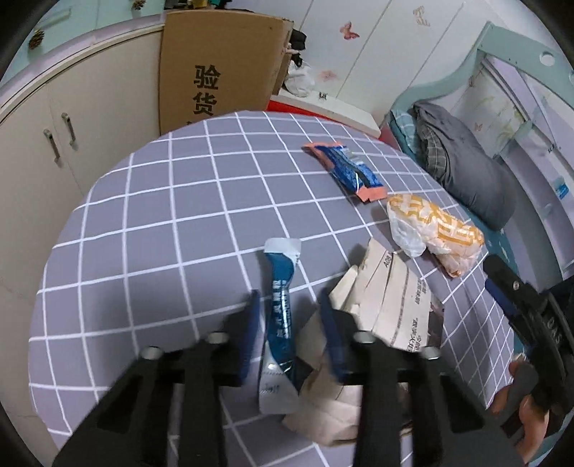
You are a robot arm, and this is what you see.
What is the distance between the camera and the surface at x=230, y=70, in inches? Looks like 23.2 in.
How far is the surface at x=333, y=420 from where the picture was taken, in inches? Roughly 3.8 in.
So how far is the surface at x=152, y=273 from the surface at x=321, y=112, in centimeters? Somewhere around 123.2 cm.
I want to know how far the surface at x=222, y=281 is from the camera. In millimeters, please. I'd estimate 128 mm.
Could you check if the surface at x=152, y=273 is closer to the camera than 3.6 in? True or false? False
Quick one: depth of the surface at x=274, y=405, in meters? Its depth is about 0.095 m.
